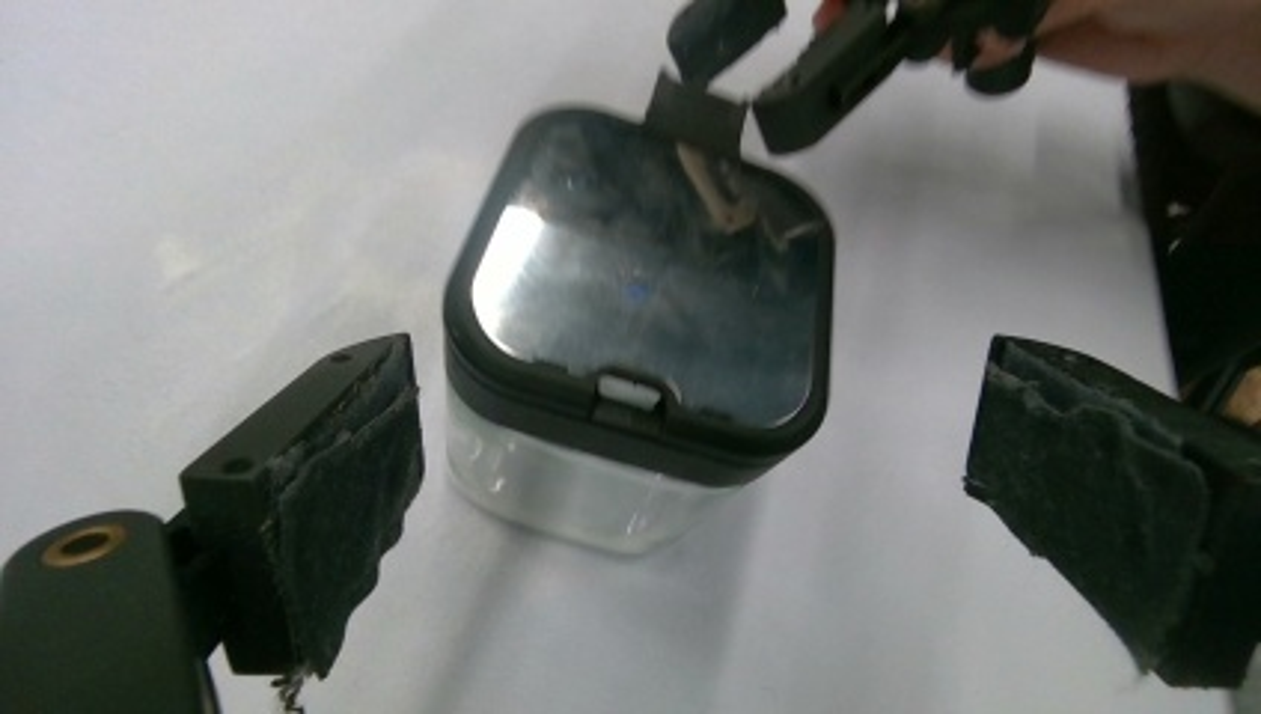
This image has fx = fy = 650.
Operator: Does the container at pixel 640,313 measure wider than 20 centimetres across?
A: Yes
B: No
Robot: B
Operator: Tell me the distance between the camera and the container at pixel 640,313.
A: 12.2 centimetres
B: 7.4 centimetres
Robot: A
Operator: Please, the length of the container at pixel 640,313?
A: 6.5 centimetres
B: 10.7 centimetres
C: 4.0 centimetres
D: 2.4 centimetres
Robot: B
